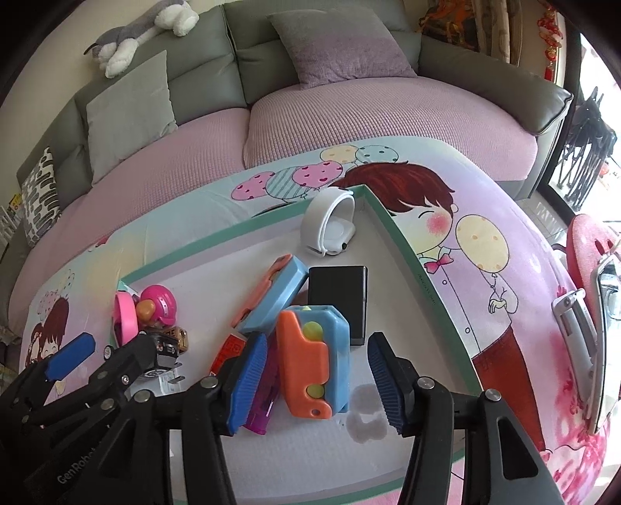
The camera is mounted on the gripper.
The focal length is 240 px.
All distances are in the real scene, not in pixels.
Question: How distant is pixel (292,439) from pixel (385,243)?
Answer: 17.7 centimetres

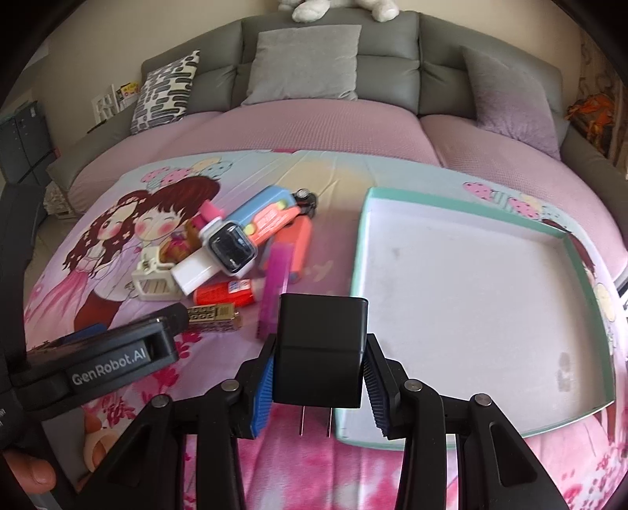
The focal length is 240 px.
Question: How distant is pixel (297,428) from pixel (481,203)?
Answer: 34.3 centimetres

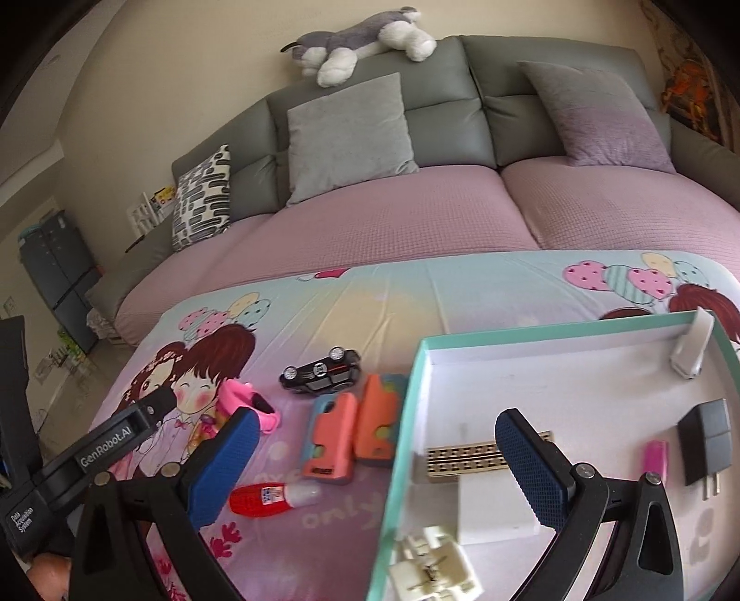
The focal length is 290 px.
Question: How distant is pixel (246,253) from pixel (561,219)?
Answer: 67.0 centimetres

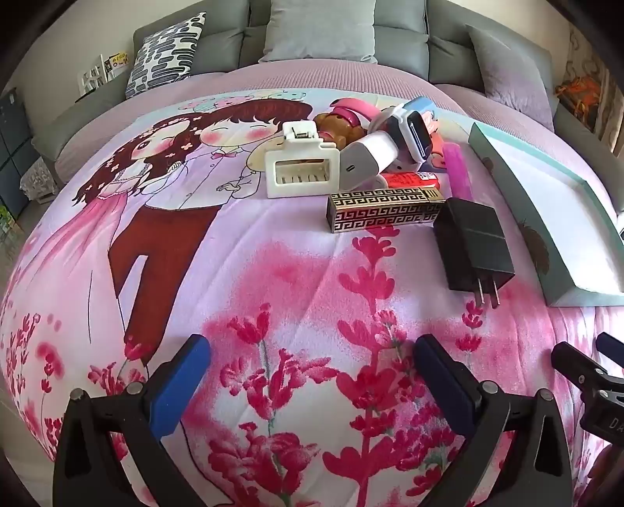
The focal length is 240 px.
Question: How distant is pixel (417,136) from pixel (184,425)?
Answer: 22.4 centimetres

